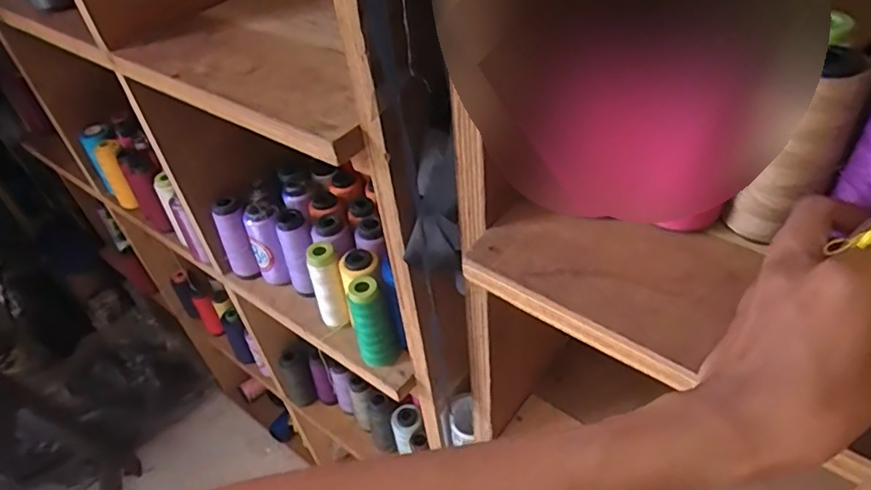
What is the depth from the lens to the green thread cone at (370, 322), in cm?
61.3
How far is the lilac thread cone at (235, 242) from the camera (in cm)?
72.6
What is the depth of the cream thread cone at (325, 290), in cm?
66.3
